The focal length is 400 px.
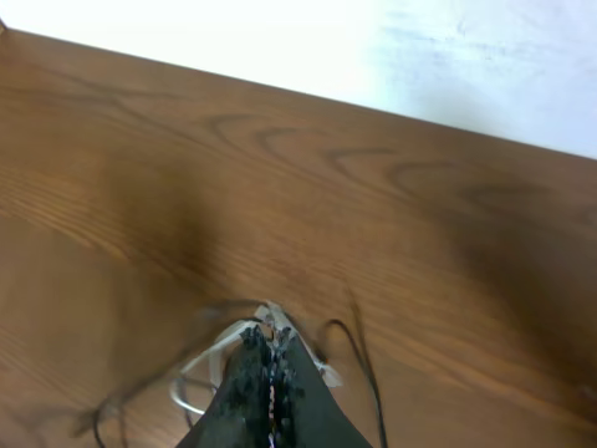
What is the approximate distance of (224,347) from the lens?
486 mm

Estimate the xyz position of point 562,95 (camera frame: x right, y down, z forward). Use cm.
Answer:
(31.7, -15.5, 51.1)

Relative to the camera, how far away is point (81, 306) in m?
0.51

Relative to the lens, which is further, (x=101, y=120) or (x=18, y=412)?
(x=101, y=120)

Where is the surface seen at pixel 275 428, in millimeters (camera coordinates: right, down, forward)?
(-3, 29, 57)

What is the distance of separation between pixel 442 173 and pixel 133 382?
1.604 ft

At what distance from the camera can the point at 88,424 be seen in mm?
451

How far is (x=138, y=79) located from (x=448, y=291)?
0.60 m

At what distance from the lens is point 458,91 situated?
555mm

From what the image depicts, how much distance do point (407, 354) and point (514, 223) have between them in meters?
0.23

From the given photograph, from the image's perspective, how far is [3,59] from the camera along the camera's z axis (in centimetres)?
72.2

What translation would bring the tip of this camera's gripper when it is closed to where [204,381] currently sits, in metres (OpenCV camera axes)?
(-0.103, 0.152, 0.376)

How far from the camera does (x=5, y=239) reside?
1.825 ft

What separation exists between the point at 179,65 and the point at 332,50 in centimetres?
29.1

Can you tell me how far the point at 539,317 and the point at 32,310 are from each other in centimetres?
63.6

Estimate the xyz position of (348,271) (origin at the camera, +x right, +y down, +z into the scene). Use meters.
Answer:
(0.063, 0.061, 0.524)

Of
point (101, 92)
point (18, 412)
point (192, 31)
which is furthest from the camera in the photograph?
point (101, 92)

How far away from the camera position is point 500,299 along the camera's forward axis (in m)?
0.51

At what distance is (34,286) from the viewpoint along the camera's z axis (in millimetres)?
524

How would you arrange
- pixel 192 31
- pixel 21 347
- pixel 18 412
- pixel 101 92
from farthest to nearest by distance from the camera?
pixel 101 92
pixel 192 31
pixel 21 347
pixel 18 412

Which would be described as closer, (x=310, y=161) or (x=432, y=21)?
(x=432, y=21)

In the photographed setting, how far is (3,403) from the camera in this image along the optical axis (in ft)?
1.51

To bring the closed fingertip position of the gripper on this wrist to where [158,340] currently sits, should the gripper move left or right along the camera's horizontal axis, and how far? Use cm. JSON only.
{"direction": "left", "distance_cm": 16.6}

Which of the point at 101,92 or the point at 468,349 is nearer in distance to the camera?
the point at 468,349

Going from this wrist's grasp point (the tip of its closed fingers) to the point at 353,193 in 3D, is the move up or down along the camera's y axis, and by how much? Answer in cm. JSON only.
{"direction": "up", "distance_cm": 7.7}

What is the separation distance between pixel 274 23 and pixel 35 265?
1.559 feet

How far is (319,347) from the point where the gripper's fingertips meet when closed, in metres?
0.41
